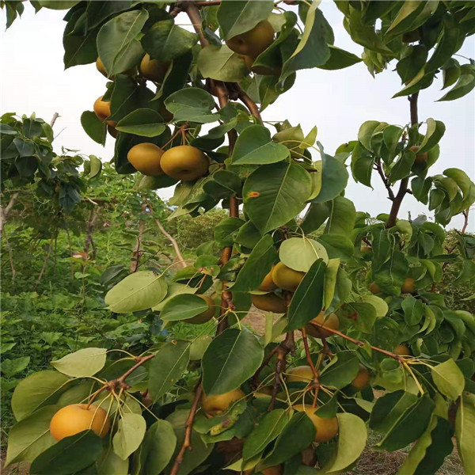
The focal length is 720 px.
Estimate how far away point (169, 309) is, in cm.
104.7
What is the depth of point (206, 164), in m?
1.172
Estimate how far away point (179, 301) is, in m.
1.059
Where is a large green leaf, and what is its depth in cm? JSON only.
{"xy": [275, 194], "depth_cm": 100.9}
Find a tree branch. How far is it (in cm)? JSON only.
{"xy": [407, 179], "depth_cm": 186.4}
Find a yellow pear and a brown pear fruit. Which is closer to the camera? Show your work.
Yellow pear: pixel (79, 420), depth ≈ 100.9 cm
Brown pear fruit: pixel (184, 163), depth ≈ 113.3 cm
Comparison: 100.9 < 113.3
Closer to the camera: yellow pear
